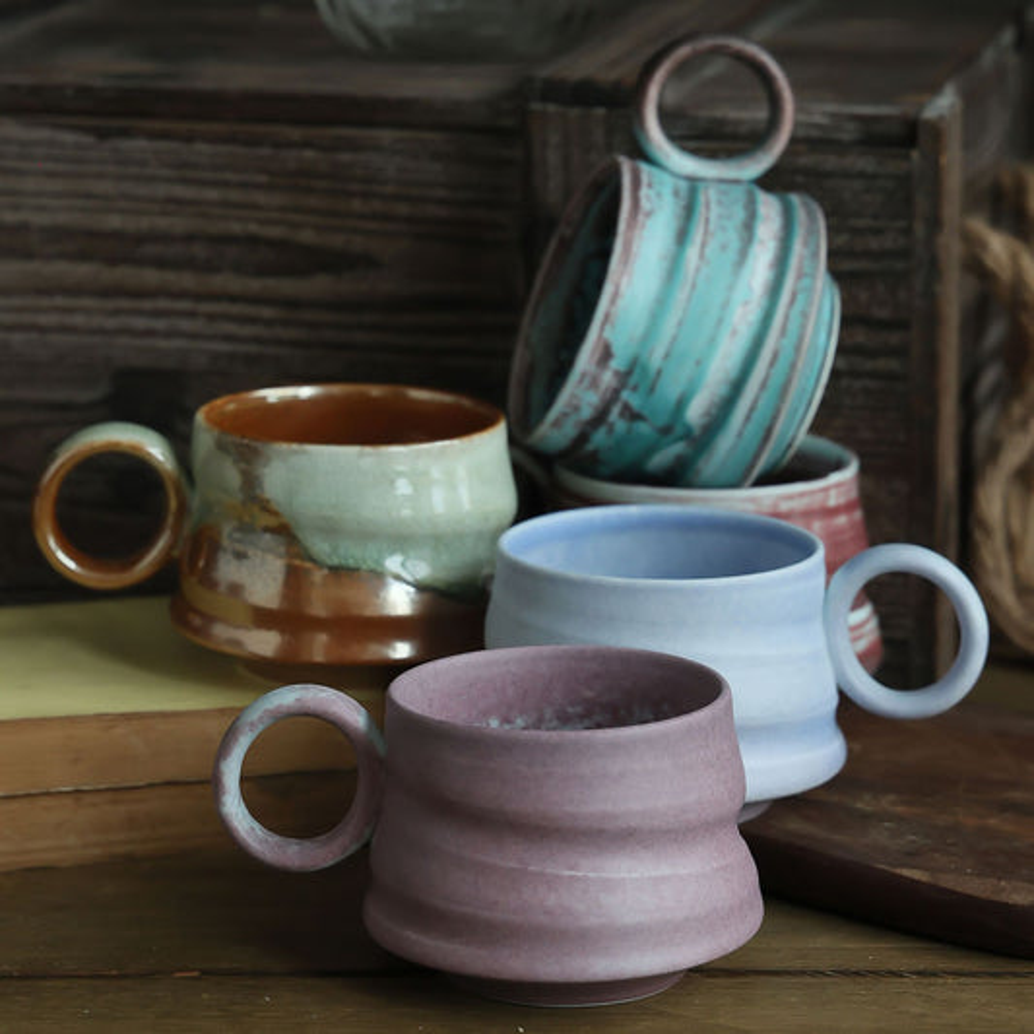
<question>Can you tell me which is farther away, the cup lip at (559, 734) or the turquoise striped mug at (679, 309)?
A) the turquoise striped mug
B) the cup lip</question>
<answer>A</answer>
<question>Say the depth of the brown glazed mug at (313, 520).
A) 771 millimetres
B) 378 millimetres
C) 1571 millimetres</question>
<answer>A</answer>
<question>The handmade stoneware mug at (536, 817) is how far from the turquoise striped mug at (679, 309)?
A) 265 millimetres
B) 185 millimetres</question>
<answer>B</answer>
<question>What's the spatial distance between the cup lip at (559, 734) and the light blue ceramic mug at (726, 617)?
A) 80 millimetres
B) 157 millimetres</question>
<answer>A</answer>
